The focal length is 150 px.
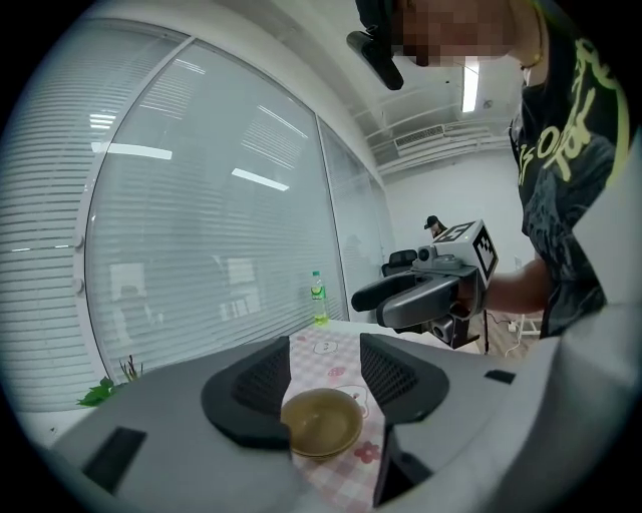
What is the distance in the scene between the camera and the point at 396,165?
2.44 meters

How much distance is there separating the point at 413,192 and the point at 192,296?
133.54 inches

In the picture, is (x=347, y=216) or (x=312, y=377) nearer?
(x=312, y=377)

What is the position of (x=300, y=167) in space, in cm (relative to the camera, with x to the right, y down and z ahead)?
(-13.7, -51.7, 78.6)

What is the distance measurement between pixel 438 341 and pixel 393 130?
3479 mm

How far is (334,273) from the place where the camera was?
0.92 metres

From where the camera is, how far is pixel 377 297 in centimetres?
20.2

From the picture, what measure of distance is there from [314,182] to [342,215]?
0.32m

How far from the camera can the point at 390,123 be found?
2045 millimetres

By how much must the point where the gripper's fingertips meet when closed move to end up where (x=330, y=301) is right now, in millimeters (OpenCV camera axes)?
(27, 197, 743)

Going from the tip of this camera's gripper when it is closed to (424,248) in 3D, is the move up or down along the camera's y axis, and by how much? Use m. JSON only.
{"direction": "up", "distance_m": 0.066}

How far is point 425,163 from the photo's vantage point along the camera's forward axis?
2460 millimetres

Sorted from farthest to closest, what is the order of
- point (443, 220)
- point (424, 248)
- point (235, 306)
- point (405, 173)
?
point (405, 173), point (443, 220), point (235, 306), point (424, 248)

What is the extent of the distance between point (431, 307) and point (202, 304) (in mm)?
519

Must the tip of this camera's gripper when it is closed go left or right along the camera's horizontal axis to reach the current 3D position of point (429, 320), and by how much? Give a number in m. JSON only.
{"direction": "right", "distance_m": 0.082}

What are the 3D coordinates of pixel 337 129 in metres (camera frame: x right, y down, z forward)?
(0.140, -1.376, 1.330)

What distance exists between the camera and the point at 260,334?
0.49 metres

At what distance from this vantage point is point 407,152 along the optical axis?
218.9 cm

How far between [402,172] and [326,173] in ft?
8.55

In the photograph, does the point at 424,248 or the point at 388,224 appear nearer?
the point at 424,248

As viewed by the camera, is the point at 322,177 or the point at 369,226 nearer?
the point at 322,177

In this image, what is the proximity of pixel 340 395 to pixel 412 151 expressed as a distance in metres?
3.29

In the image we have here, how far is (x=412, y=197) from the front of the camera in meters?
2.60

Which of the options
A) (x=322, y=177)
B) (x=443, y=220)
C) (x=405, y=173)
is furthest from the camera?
(x=405, y=173)

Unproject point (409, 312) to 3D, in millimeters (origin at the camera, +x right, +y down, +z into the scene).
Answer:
(68, 43, 108)

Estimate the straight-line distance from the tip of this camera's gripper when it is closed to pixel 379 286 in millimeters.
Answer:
117

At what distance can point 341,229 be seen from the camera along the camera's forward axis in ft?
3.43
